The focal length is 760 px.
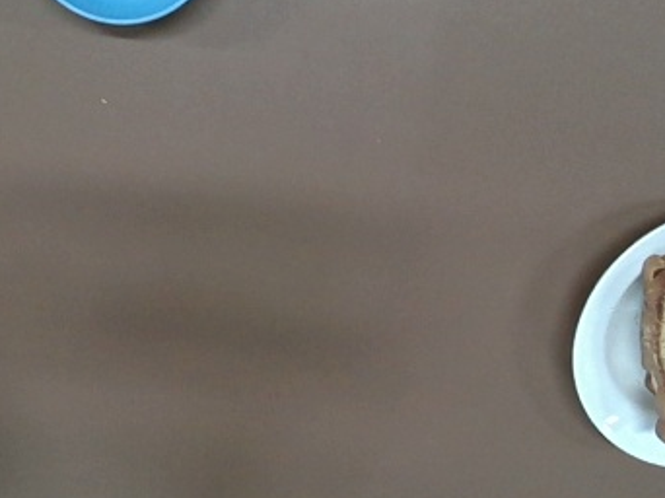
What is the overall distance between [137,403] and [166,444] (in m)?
0.045

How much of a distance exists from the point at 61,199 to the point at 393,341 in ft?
0.949

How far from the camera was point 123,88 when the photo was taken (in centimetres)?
54.6

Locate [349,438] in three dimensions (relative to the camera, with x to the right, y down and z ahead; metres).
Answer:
(0.013, 0.162, 0.648)

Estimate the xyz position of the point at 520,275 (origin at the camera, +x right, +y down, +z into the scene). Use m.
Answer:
(0.148, 0.021, 0.620)

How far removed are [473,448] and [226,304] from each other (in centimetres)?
24.8

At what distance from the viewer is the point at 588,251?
0.620m

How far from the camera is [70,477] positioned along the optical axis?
63.5 centimetres

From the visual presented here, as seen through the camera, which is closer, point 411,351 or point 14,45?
point 14,45

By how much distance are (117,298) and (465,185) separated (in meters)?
0.288

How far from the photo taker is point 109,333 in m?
0.600

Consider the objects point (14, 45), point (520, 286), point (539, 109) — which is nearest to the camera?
point (14, 45)

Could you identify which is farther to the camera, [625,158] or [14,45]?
[625,158]

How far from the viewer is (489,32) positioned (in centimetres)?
56.2

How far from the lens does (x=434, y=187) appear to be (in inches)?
23.31

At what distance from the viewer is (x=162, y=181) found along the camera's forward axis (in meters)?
0.568

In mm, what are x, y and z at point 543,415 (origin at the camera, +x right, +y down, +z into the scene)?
(177, 141, 659)

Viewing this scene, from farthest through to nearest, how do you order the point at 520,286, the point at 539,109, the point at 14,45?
the point at 520,286, the point at 539,109, the point at 14,45

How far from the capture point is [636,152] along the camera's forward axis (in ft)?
1.968

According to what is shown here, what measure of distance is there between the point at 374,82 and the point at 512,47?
4.08 inches

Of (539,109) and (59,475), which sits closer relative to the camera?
(539,109)

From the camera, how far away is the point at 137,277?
23.16 inches

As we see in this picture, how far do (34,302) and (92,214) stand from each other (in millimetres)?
90
